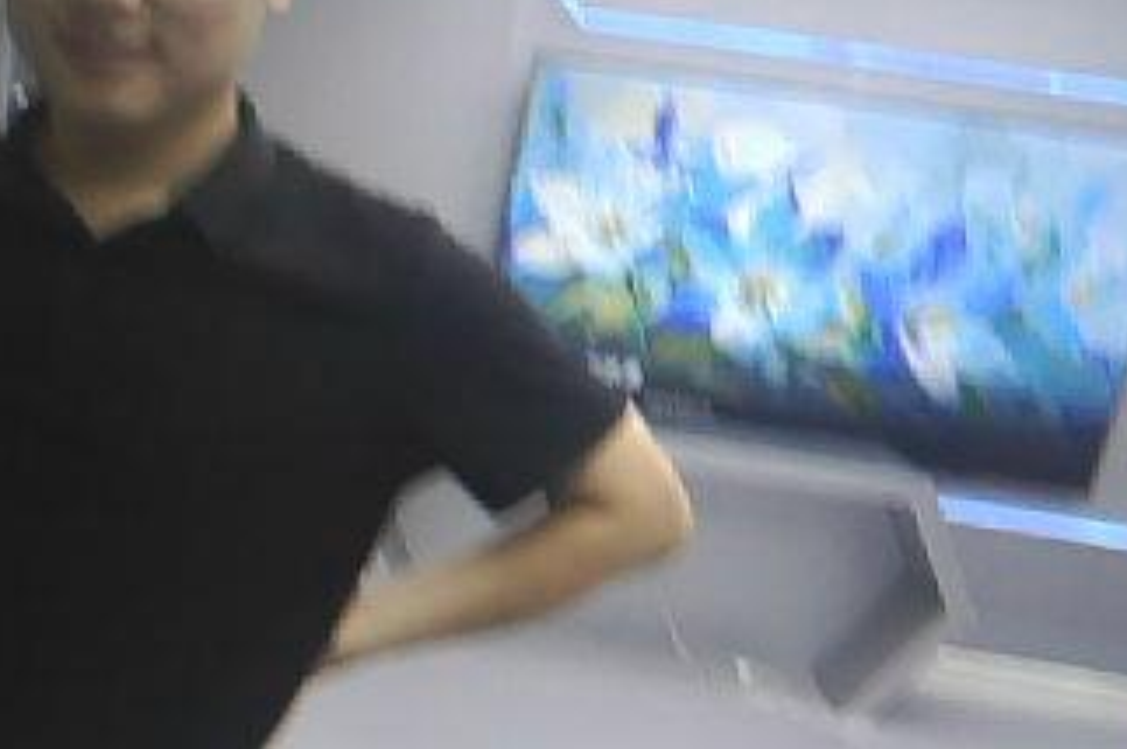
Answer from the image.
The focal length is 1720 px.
**Can the hand, opened 5.4cm, get around the sleeve seen at <505, 407>? True or false?**
false

**Can u tell how long the sleeve seen at <505, 407> is
Answer in centimetres. Digits only.**
12.8

**From this vantage point, how far off is the sleeve seen at <505, 407> in centimetres? Digits only.**
95.5

